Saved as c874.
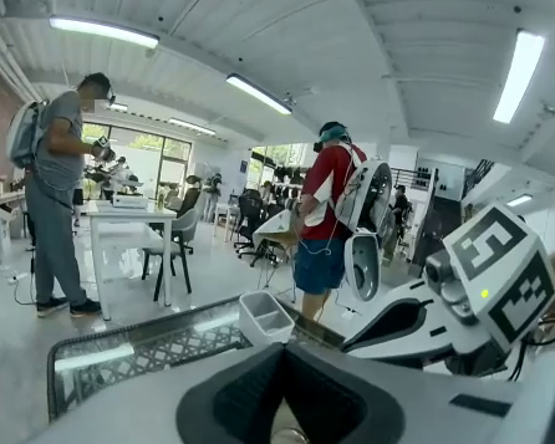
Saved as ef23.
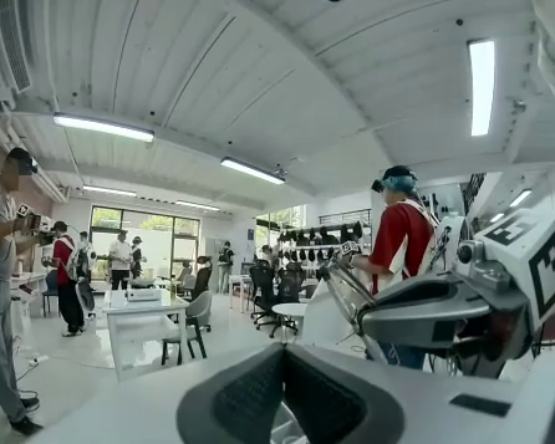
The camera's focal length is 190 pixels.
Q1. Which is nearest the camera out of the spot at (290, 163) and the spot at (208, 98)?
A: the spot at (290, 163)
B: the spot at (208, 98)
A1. B: the spot at (208, 98)

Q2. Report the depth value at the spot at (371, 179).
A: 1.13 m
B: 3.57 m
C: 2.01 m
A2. B: 3.57 m

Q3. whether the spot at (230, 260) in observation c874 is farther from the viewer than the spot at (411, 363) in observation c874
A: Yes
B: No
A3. A: Yes

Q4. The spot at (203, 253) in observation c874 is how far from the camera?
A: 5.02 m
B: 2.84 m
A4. B: 2.84 m

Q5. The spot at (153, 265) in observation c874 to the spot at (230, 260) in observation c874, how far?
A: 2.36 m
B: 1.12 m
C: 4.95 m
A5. B: 1.12 m

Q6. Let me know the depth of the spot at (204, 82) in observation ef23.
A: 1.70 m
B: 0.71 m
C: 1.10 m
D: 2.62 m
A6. A: 1.70 m

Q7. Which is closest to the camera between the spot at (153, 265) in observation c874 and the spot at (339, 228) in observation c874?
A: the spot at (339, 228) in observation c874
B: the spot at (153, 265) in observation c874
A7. A: the spot at (339, 228) in observation c874

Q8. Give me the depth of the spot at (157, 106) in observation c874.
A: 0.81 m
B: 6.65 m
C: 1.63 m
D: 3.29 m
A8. D: 3.29 m

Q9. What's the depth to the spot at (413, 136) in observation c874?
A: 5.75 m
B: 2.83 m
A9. B: 2.83 m

